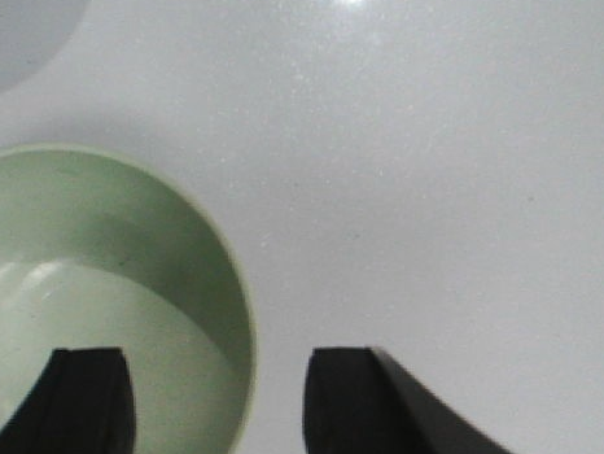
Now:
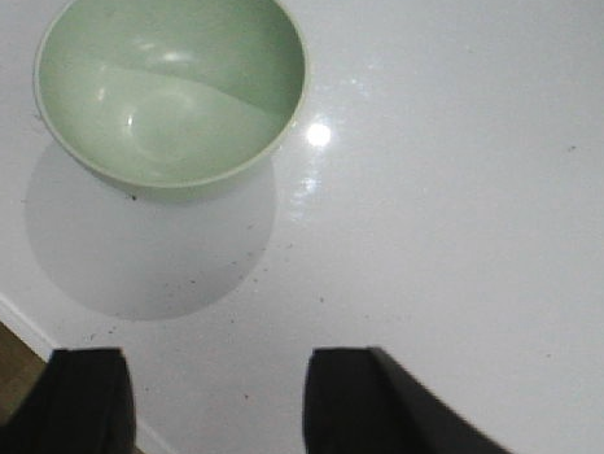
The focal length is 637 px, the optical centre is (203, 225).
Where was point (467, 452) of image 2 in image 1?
on the gripper
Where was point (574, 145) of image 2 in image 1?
out of view
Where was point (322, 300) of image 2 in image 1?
out of view
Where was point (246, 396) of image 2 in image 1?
out of view
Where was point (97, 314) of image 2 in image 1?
out of view
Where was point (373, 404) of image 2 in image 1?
on the gripper
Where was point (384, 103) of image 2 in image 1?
[394, 279]
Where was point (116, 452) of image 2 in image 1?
on the gripper
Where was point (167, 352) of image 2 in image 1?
out of view
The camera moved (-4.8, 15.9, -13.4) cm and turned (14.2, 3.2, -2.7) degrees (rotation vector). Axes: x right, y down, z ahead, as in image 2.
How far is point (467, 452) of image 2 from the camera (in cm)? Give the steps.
Same point in image 1: it moves with the camera, so can't triangulate
Depth ~ 8.0 cm
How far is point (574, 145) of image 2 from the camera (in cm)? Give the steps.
Same point in image 1: out of view, so can't triangulate
Depth ~ 36.5 cm
